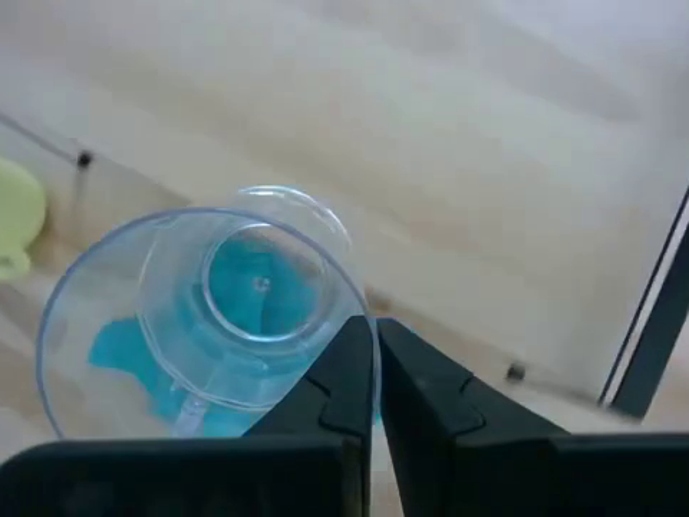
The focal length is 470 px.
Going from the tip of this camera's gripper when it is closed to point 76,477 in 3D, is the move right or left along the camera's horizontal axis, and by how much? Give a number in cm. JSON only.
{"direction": "left", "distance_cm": 2.9}

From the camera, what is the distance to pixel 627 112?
21.3cm

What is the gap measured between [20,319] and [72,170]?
0.449 feet

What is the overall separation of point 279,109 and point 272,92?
11 millimetres

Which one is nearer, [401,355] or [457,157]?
[401,355]

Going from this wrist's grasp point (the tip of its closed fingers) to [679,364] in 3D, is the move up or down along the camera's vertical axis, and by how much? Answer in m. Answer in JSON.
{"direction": "down", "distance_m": 0.056}

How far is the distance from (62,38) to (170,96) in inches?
3.17

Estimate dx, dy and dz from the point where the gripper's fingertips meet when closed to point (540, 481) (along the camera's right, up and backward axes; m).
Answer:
(0.008, -0.002, 0.067)

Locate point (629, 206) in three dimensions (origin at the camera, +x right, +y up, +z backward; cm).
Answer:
(12.6, 2.3, -20.5)

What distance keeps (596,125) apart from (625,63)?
34mm

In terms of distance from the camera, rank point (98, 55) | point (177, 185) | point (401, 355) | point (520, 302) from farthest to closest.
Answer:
point (98, 55)
point (177, 185)
point (520, 302)
point (401, 355)

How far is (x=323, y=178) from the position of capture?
0.741ft

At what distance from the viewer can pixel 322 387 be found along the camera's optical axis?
0.232ft

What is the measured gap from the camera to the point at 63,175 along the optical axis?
1.358 ft

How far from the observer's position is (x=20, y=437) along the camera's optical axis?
37.1 cm

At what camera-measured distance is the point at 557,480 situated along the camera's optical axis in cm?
4.0

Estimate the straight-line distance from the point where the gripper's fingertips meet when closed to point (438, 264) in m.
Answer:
0.109

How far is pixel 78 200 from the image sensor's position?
0.407 metres

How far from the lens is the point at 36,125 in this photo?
252 millimetres

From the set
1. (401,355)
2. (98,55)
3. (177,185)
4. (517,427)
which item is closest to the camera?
(517,427)

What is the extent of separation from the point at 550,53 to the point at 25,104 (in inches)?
10.99

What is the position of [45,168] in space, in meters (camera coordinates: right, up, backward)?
(-0.272, 0.082, -0.418)

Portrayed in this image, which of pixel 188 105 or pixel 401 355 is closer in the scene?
pixel 401 355

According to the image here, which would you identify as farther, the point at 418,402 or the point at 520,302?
the point at 520,302

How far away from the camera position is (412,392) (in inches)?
3.08

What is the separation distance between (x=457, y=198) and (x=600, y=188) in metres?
0.063

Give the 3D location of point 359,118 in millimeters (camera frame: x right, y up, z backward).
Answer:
(7, 69, -229)
